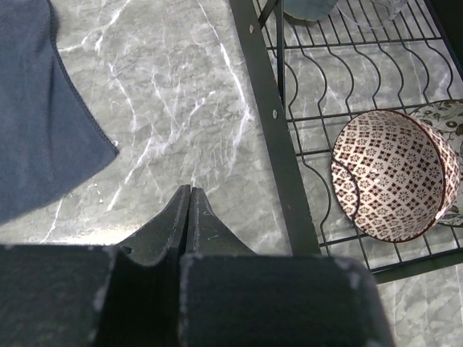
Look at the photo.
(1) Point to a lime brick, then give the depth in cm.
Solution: lime brick not visible
(2) Estimate how far from the lens the rack rail located at column 267, row 98 is.
Solution: 29.8 cm
(3) How wide is the pinkish bowl where the fingers would close on it?
Solution: 11.4 cm
